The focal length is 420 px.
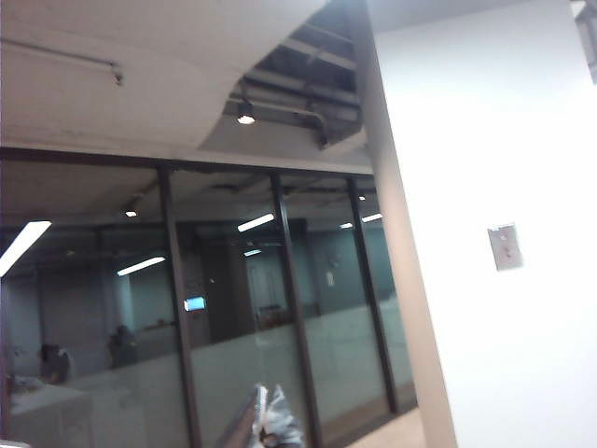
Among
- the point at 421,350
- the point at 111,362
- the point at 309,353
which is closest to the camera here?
the point at 421,350

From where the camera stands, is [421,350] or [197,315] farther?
[197,315]

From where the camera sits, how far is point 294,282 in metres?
3.943

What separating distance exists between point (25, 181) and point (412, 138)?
8.193 feet

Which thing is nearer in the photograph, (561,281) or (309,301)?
(561,281)

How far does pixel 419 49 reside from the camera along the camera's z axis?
234.3cm

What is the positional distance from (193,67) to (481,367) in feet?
6.979

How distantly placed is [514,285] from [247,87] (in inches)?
100.61

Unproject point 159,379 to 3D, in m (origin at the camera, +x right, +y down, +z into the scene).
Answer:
(-1.023, 1.113, 3.028)

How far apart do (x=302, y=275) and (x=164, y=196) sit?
4.840 feet

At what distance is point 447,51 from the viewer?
2.294 meters

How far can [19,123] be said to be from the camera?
7.728 ft

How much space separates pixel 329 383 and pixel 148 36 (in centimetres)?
308.6

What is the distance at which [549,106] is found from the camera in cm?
209.4

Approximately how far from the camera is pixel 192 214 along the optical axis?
3.654 metres

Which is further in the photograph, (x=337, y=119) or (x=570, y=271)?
(x=337, y=119)

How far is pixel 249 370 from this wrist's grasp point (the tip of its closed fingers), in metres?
3.555

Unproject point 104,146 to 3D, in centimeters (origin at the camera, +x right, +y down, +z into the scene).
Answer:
(-131.2, -50.5, 280.9)

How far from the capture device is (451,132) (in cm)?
222.1

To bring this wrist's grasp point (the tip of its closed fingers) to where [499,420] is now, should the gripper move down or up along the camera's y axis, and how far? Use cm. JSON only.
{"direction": "down", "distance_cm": 86.0}

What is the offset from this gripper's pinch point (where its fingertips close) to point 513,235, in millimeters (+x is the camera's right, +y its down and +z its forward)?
(1011, 25, 1943)

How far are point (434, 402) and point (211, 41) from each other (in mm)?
2232

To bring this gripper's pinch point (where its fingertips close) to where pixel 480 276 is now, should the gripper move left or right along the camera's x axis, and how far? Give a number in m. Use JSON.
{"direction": "right", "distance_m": 0.863}

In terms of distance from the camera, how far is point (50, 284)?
2919 mm

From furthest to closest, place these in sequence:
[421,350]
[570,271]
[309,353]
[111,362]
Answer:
[309,353]
[111,362]
[421,350]
[570,271]

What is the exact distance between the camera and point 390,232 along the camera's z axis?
2.726 meters

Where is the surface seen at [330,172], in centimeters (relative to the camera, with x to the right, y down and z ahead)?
(27.8, -52.5, 440.3)
